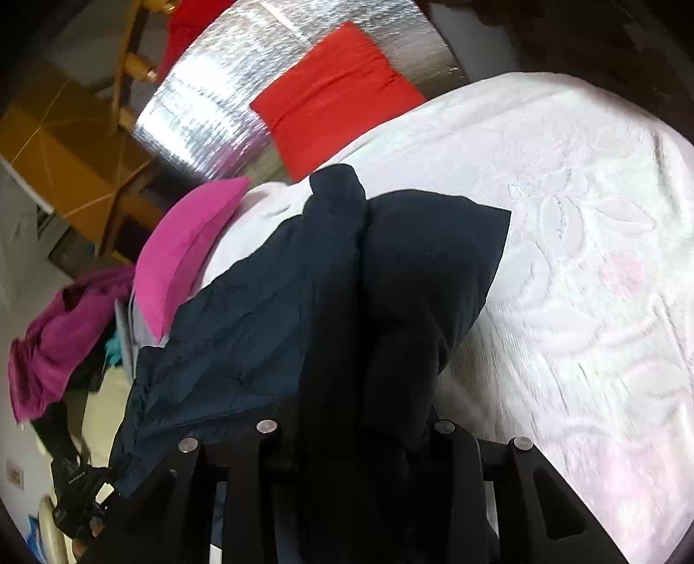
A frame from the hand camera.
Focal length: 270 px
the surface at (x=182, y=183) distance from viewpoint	82.4 centimeters.
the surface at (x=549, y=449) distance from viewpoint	8.3 centimeters.
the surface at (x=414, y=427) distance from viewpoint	8.2 centimeters.
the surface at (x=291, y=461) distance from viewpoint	6.9 centimeters.
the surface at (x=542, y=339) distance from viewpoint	11.2 centimeters.
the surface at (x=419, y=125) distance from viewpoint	31.7 centimeters.
